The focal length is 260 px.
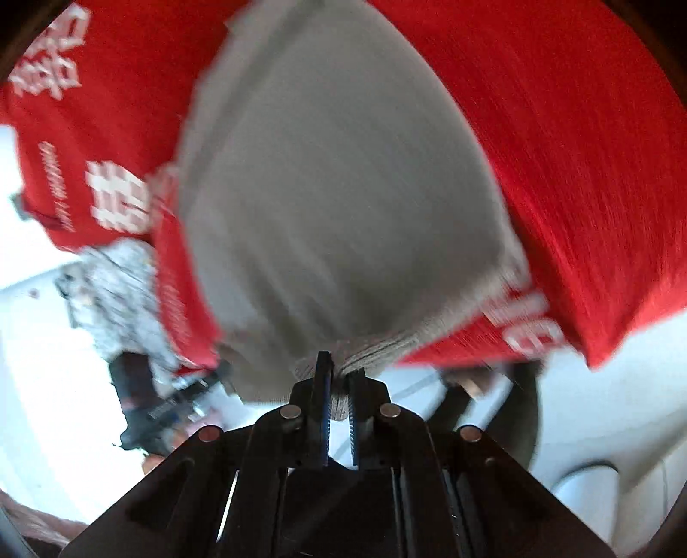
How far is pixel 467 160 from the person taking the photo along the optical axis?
100 millimetres

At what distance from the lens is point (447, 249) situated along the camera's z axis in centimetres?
12.0

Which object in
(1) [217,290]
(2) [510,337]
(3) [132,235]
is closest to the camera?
(2) [510,337]

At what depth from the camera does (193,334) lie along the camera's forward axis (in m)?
0.582

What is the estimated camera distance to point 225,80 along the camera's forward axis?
0.213m

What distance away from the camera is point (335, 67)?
0.122 meters

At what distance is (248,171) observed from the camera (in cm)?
20.6

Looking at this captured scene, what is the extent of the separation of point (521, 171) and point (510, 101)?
0.035 metres

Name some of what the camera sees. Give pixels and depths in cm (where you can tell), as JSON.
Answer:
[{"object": "grey garment", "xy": [335, 193], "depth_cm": 15.1}, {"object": "red cloth", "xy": [558, 150]}]

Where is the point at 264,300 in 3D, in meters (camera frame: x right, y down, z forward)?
(-0.063, 0.008, 0.221)

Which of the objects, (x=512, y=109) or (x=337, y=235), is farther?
(x=337, y=235)

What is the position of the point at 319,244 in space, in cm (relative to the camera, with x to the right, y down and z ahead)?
(-1.1, -3.0, 16.6)

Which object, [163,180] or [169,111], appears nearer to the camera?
[169,111]

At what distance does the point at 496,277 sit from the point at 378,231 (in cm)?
6.7

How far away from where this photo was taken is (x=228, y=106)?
21.6cm

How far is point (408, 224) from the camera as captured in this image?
0.426ft

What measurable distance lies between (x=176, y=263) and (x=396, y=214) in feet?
2.002

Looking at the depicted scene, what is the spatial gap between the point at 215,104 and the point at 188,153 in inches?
4.04
